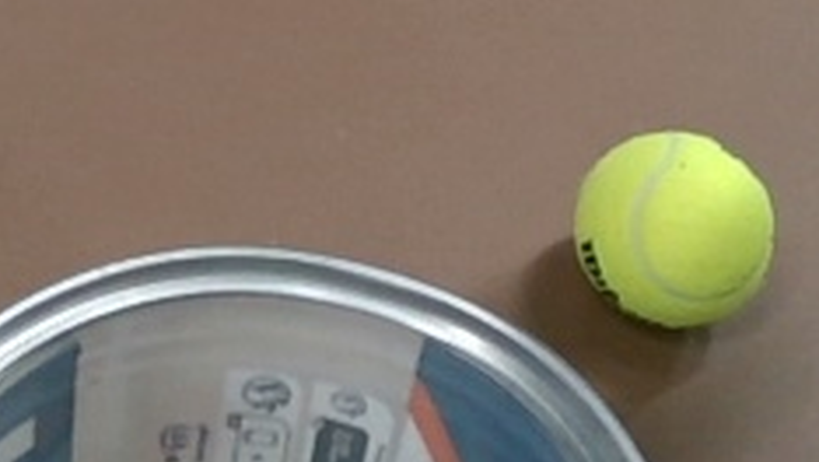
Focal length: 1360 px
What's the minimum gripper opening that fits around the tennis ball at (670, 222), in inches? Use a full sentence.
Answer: A gripper closing on the tennis ball at (670, 222) needs an opening of about 2.6 in.
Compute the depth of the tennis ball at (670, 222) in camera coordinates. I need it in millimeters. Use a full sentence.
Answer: Relative to the camera, the tennis ball at (670, 222) sits at a depth of 448 mm.
